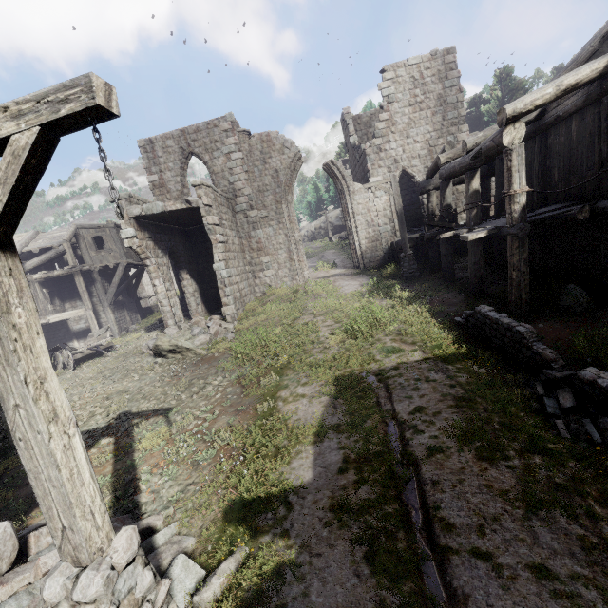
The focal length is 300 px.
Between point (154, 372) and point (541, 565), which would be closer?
point (541, 565)

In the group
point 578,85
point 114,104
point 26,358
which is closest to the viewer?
point 114,104

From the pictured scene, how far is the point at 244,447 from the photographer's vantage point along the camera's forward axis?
16.9 feet

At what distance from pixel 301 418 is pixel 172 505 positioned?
7.94 feet

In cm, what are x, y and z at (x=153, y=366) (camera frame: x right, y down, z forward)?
(-552, 228, 1115)

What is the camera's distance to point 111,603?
250cm

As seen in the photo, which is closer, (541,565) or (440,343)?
(541,565)

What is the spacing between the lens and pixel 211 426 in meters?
6.45

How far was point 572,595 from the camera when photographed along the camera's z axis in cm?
248

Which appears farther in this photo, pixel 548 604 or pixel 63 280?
pixel 63 280

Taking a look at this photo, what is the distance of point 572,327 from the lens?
684 cm

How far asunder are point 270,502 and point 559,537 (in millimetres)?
3171

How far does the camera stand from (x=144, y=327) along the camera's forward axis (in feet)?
71.9

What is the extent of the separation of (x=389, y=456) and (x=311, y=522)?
1.38 metres

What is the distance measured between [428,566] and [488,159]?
356 inches

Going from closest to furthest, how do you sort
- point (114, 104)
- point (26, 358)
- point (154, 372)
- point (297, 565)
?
point (114, 104) < point (26, 358) < point (297, 565) < point (154, 372)

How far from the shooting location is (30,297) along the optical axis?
247 cm

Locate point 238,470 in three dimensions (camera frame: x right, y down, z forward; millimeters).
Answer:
(-1066, 2731, 4980)

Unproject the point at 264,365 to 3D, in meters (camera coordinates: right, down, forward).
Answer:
(-1.15, 1.79, 8.87)

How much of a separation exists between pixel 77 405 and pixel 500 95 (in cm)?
6005

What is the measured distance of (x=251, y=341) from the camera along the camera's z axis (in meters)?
9.65

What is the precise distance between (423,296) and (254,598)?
1001cm

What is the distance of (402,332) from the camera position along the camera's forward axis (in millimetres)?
8273
